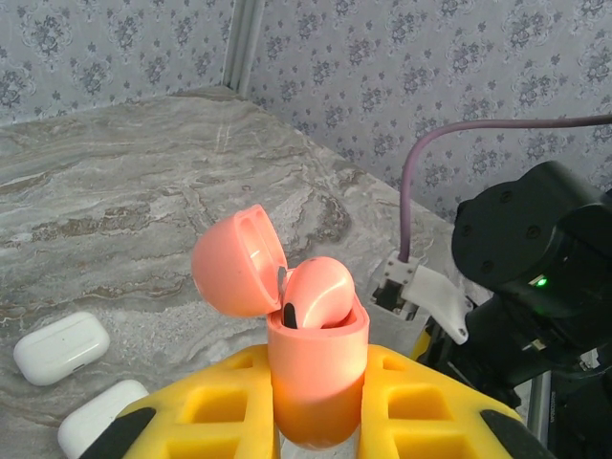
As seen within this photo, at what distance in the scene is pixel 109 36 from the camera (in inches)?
21.83

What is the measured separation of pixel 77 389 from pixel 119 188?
0.830 feet

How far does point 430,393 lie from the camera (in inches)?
2.71

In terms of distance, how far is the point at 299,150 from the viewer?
0.67 meters

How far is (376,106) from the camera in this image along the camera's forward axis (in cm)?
70.2

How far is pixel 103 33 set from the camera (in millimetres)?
546

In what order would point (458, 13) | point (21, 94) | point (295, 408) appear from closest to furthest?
point (295, 408) < point (21, 94) < point (458, 13)

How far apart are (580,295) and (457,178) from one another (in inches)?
20.61

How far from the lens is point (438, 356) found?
0.847 feet

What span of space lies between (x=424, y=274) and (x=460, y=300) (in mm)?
34

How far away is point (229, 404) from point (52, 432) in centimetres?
27.6

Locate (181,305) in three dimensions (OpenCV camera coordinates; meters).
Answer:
(-0.127, 0.074, 0.366)

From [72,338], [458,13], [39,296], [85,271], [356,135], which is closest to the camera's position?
[72,338]

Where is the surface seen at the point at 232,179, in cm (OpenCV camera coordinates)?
(-11.3, -7.4, 54.6)

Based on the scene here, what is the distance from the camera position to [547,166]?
18.3 cm

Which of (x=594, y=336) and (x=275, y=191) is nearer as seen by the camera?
(x=594, y=336)

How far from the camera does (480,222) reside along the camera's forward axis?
202 millimetres

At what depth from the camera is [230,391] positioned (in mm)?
69

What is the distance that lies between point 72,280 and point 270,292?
0.35m

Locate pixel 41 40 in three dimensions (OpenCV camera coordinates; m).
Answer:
(-0.351, -0.247, 0.484)

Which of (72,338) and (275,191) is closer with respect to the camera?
(72,338)

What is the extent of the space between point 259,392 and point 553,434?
44.9 centimetres

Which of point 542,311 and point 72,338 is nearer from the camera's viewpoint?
point 542,311
